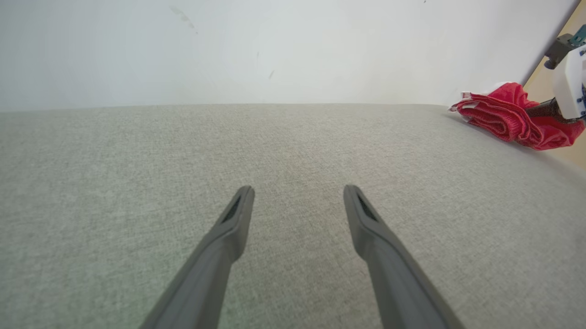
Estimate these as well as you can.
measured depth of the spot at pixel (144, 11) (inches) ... 13.0
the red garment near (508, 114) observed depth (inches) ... 13.2
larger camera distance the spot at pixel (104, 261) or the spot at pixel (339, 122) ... spot at pixel (339, 122)
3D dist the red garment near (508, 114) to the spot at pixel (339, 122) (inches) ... 11.2
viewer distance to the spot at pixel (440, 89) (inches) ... 30.6
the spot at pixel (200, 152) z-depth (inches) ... 6.6
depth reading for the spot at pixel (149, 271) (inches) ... 3.6
